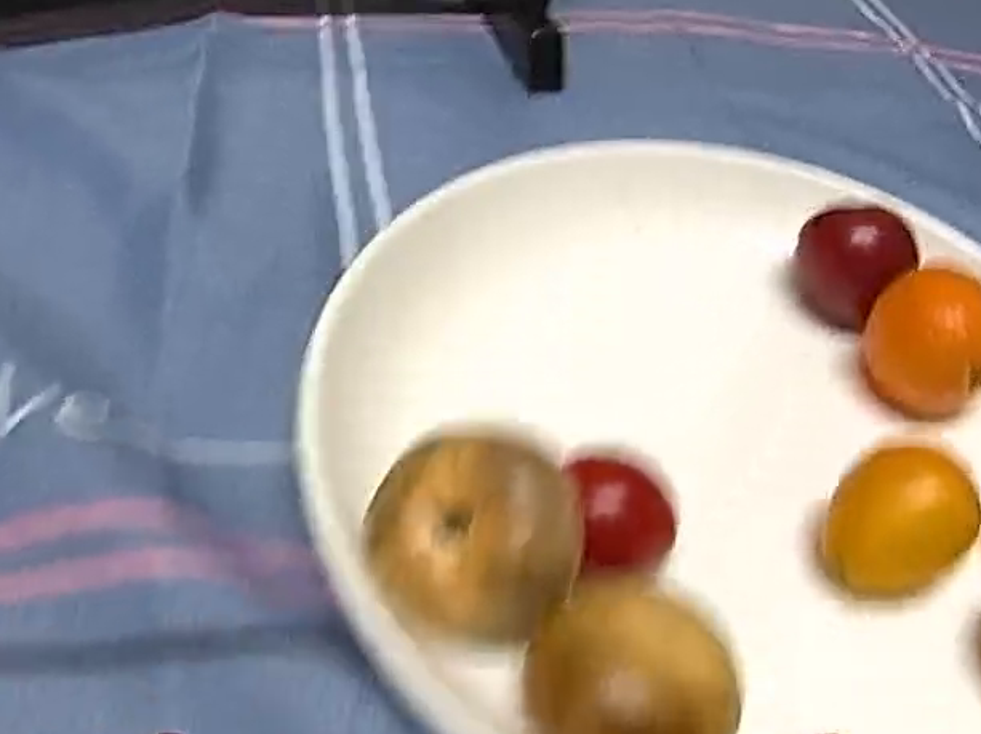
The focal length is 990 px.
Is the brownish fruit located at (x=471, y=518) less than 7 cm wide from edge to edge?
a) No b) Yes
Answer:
b
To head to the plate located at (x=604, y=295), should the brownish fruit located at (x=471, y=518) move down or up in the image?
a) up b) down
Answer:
a
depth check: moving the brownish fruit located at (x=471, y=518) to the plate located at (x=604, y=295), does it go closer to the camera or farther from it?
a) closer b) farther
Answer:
b
